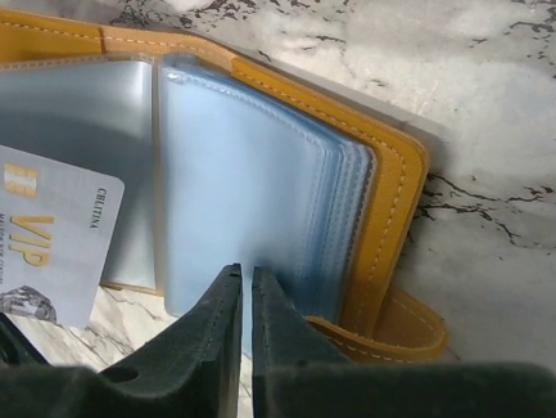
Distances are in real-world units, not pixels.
distance from the point at <539, 30> to the point at <328, 198> is roughly 5 centimetres
From the lens, the point at <424, 264> is about 12 centimetres away.
The point at <328, 198> appears at a camera distance of 12 centimetres.
Of the point at <387, 40> and the point at <145, 320>, the shallower in depth is the point at <387, 40>.
The distance from the point at <424, 264> to the point at <266, 28> is 7 centimetres.
Measured from the camera, the point at <191, 66> is 14 centimetres away.
Between the point at <266, 28> and the point at <539, 30>, the one that comes first in depth is the point at <539, 30>.
